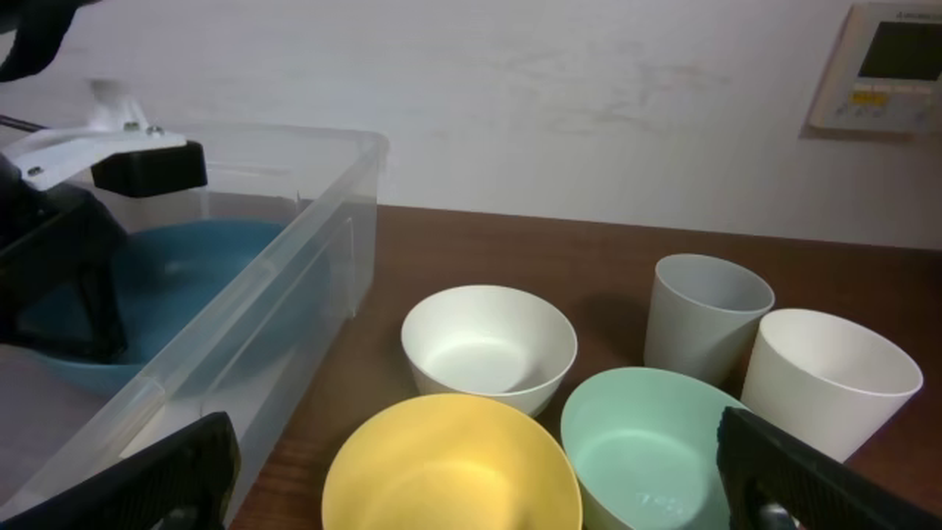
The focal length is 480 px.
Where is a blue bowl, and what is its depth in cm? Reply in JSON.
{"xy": [178, 262], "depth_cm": 40.7}
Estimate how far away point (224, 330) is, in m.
0.186
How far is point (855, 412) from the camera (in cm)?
24.3
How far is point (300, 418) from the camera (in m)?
0.313
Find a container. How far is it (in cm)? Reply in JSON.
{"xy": [292, 174], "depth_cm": 46.2}
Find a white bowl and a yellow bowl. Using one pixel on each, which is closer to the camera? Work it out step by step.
White bowl: at (489, 337), depth ≈ 38.1 cm
Yellow bowl: at (449, 464), depth ≈ 27.9 cm
Comparison: 27.9 < 38.1
Closer: yellow bowl
